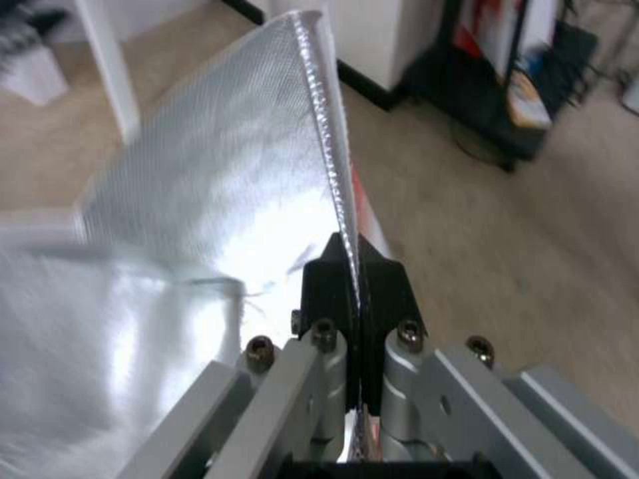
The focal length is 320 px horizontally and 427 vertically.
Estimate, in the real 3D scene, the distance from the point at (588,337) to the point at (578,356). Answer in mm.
About 39 mm
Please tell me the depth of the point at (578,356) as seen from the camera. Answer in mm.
About 596 mm
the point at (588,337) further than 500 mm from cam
Yes
